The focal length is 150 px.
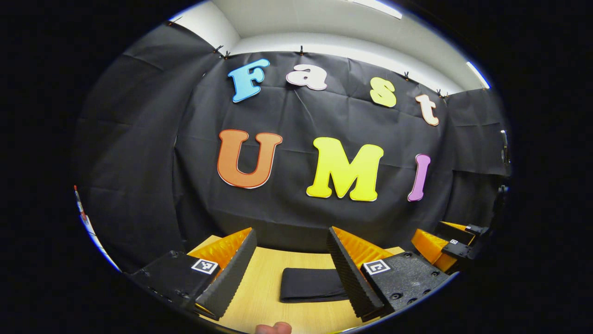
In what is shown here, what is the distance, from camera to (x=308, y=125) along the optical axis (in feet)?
2.120

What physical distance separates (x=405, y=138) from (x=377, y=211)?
1.536 ft

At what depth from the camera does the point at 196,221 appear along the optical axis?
2.050ft

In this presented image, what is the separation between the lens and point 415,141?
0.639m

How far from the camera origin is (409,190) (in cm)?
61.8

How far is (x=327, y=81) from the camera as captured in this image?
0.667 m

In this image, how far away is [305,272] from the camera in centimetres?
44.3

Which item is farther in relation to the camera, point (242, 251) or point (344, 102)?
point (344, 102)

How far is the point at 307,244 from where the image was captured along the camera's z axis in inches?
24.79

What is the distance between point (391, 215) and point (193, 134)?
3.700 feet

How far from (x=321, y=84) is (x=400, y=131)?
1.713ft

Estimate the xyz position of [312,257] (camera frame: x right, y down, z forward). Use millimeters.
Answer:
(76, 471, 589)

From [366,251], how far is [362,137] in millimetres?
670

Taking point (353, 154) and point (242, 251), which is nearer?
point (242, 251)

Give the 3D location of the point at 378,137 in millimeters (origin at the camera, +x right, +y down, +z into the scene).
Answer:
(412, -187, 646)

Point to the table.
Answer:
(260, 296)

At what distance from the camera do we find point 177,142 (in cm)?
59.8
